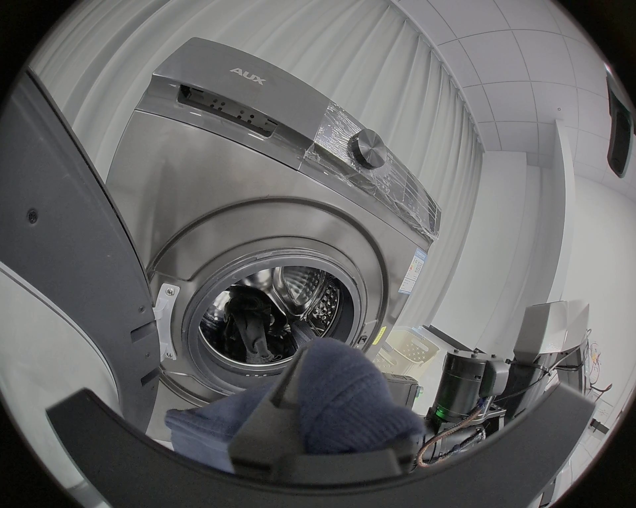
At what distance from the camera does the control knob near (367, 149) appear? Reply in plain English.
Along the camera's viewing axis, the control knob near (367, 149) is 8.4 inches out.

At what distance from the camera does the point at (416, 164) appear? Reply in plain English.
Along the camera's viewing axis, the point at (416, 164) is 42.8 inches out.

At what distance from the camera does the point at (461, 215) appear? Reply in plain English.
Along the camera's viewing axis, the point at (461, 215) is 67.1 inches out.

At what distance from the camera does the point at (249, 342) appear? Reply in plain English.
Along the camera's viewing axis, the point at (249, 342) is 15.2 inches out.

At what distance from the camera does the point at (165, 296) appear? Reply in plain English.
Along the camera's viewing axis, the point at (165, 296) is 6.7 inches out.

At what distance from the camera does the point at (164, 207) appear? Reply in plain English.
Along the camera's viewing axis, the point at (164, 207) is 5.7 inches out.

